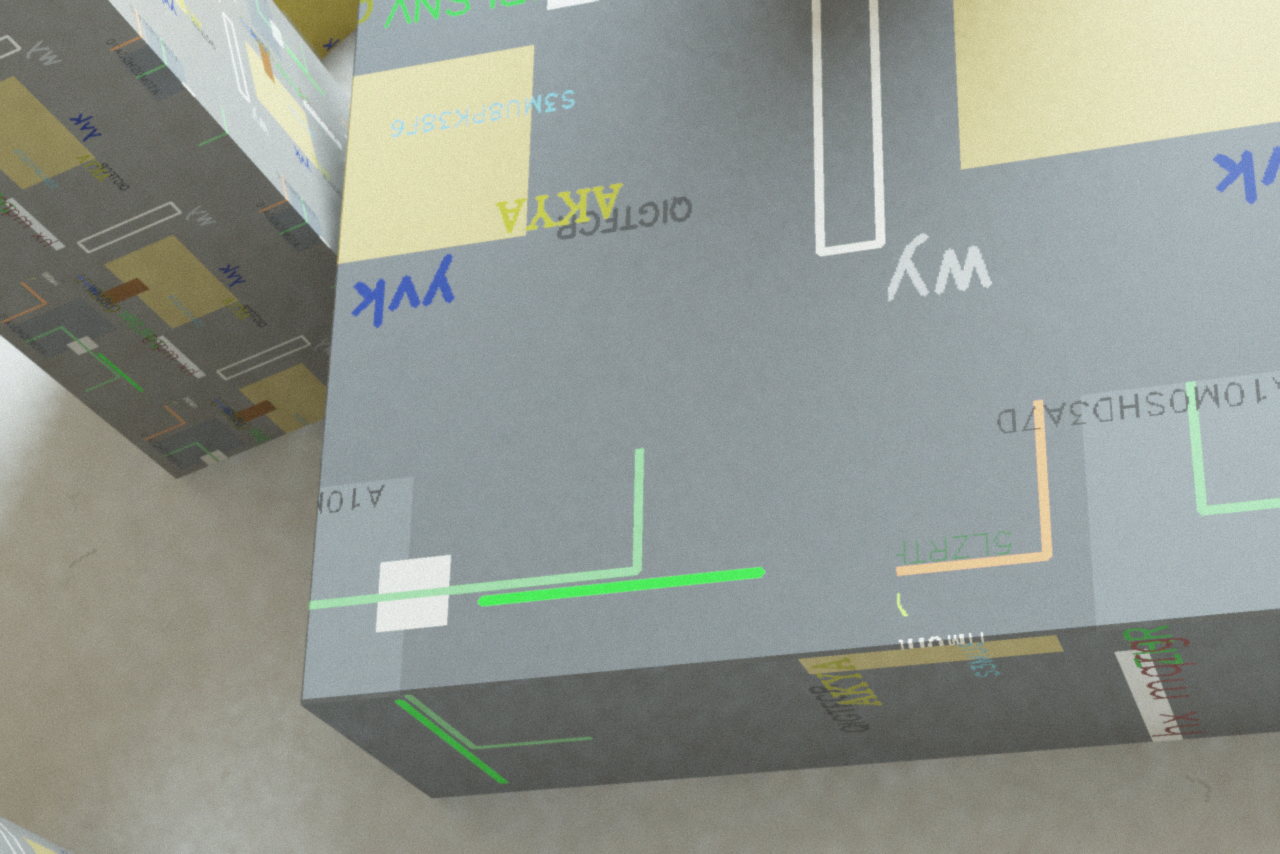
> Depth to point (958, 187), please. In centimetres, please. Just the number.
44.7
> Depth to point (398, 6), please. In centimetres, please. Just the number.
50.9
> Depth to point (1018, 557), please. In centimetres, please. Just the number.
41.2
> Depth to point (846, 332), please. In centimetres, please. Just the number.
44.1
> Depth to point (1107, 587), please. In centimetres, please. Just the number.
40.5
